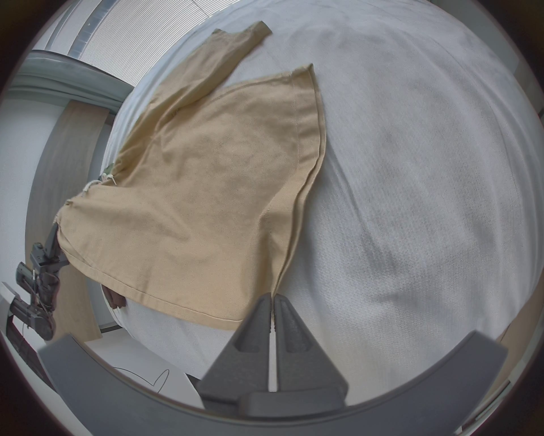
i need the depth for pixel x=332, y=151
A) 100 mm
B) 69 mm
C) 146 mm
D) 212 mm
A)
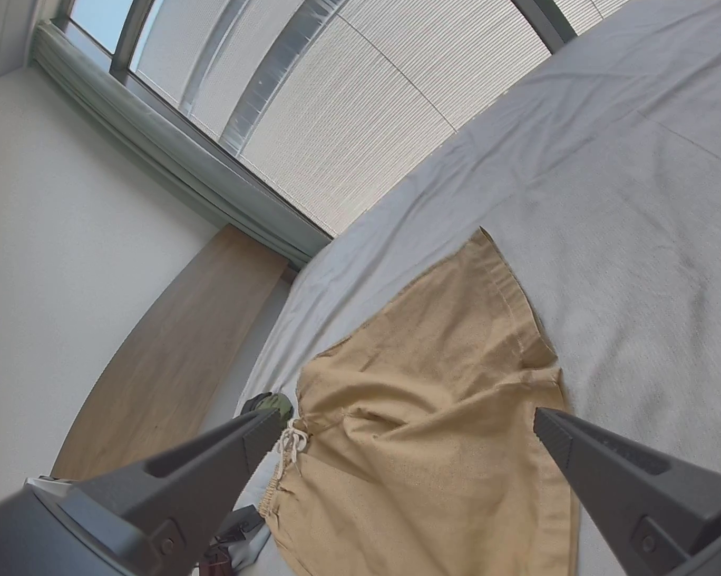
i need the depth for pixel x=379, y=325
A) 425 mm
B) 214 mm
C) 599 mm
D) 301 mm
A)
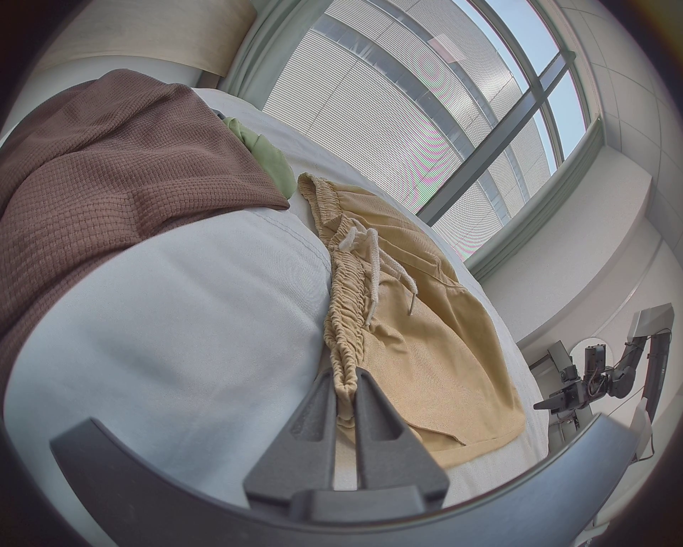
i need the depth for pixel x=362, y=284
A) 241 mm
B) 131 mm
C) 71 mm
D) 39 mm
B)
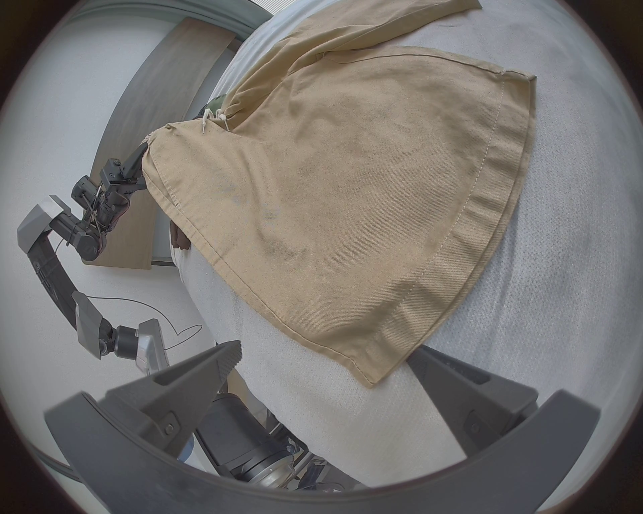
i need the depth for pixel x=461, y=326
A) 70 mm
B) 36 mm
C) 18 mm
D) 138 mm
A)
